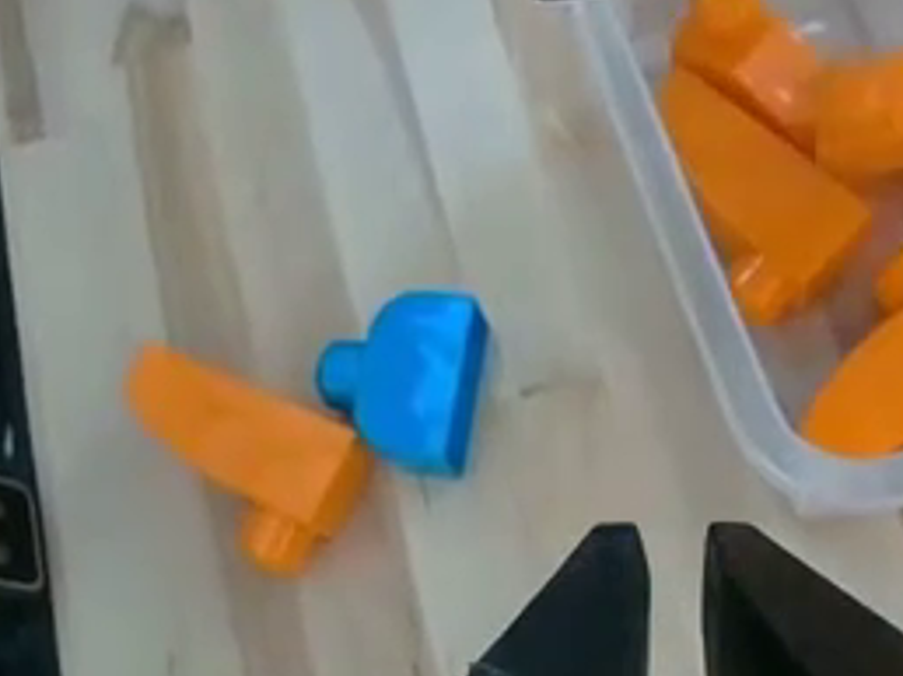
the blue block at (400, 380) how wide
60 mm.

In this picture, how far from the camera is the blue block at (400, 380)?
416 mm.

